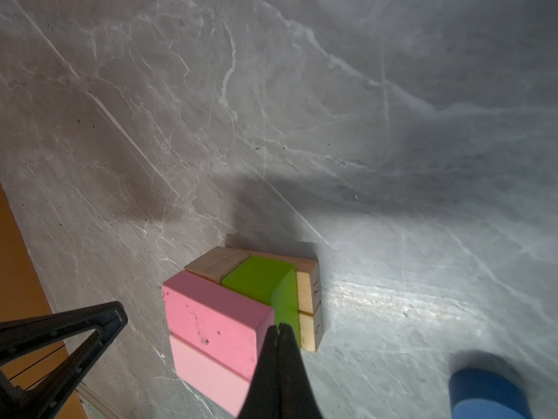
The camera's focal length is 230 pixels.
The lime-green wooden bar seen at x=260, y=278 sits 4.8 in from the camera.
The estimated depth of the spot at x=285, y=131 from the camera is 5.1 in.
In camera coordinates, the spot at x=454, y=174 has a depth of 3.9 in.
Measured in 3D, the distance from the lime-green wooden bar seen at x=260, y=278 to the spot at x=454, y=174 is 3.9 in.
